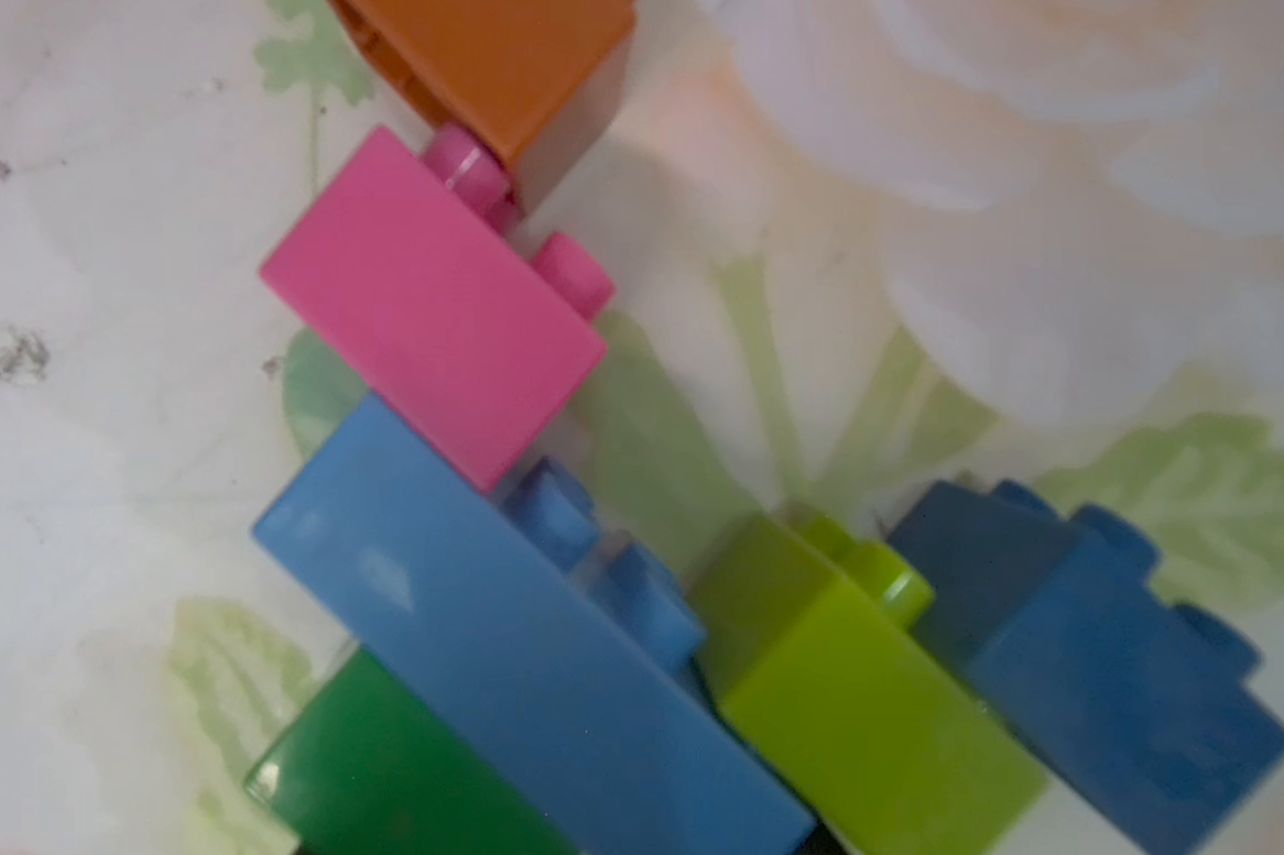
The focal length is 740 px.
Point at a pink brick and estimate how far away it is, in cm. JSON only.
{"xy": [471, 344], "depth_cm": 7.5}
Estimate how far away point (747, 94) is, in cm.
10.5
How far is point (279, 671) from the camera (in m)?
0.11
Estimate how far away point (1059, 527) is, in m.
0.08
